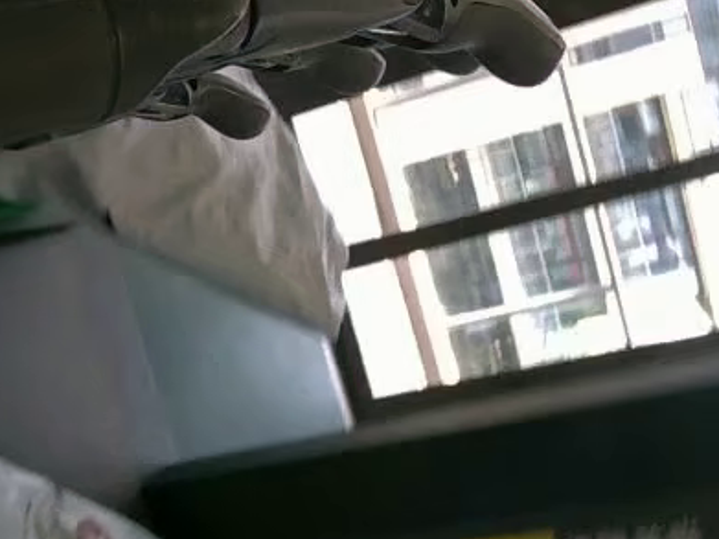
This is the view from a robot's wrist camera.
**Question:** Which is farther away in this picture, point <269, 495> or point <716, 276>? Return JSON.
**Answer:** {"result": "point <716, 276>"}

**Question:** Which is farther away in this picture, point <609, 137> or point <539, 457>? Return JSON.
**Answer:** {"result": "point <609, 137>"}

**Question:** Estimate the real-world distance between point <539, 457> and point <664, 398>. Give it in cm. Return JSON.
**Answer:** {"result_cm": 5.9}

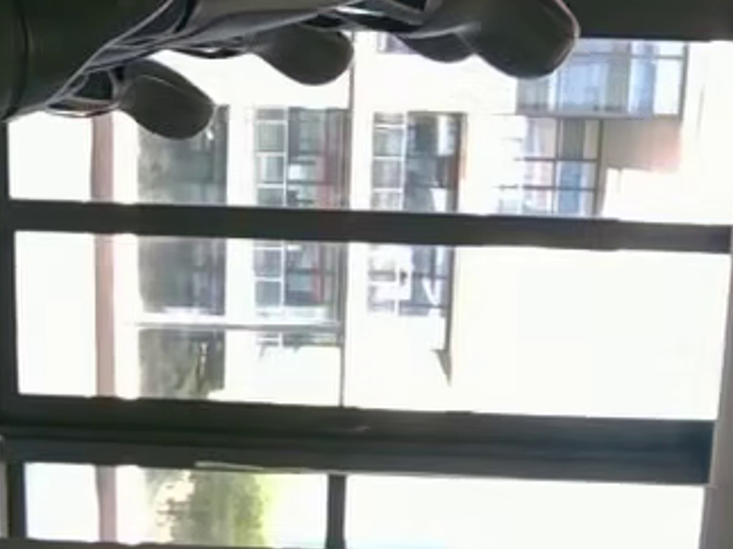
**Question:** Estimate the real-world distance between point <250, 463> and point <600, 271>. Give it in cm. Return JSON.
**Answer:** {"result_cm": 83.8}

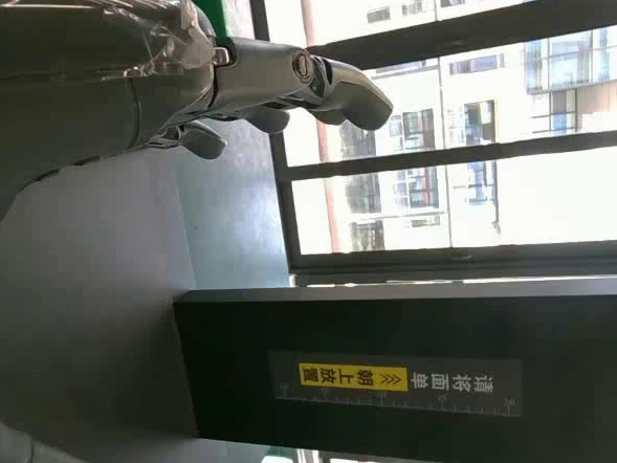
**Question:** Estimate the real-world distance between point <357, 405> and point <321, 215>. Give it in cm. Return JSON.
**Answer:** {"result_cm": 180.2}

